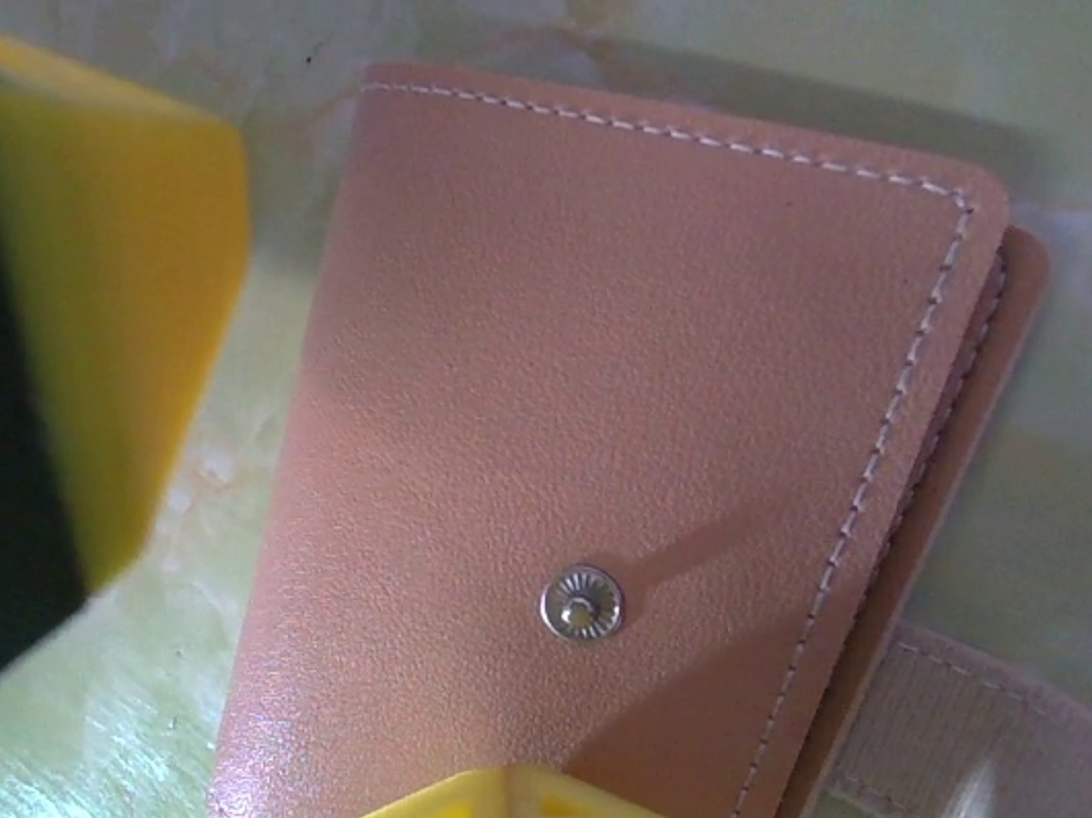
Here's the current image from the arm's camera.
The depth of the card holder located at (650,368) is 8.3 centimetres.
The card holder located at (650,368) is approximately 7.0 centimetres in width.
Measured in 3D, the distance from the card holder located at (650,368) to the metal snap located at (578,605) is 2.7 centimetres.
